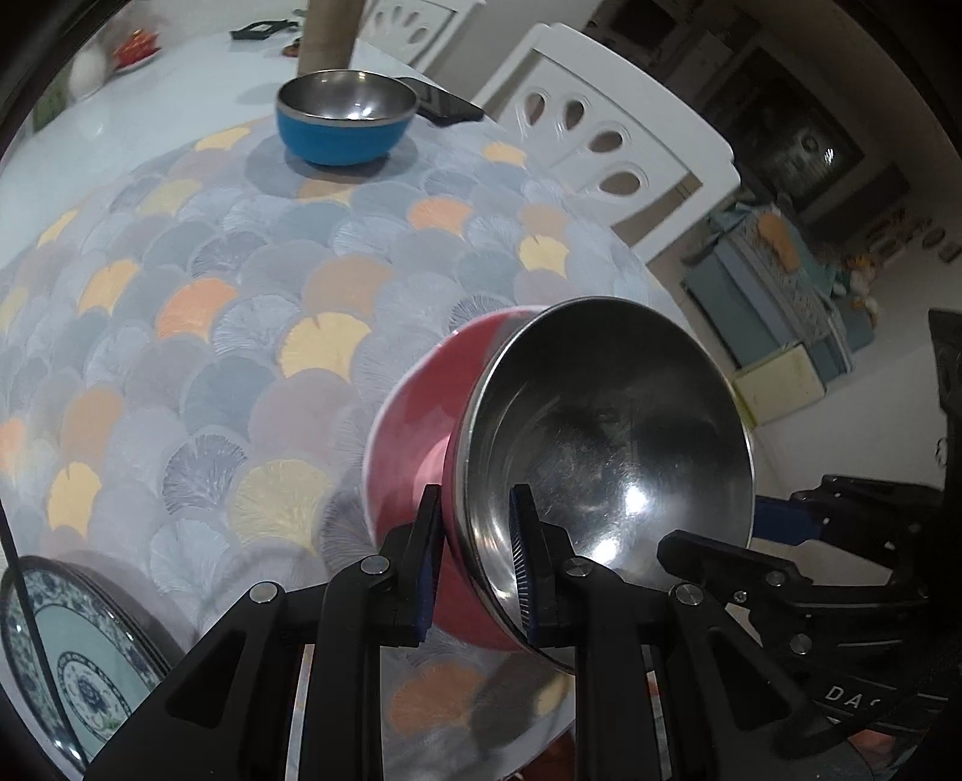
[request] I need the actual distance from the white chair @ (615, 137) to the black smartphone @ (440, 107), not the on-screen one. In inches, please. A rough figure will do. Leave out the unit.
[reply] 9
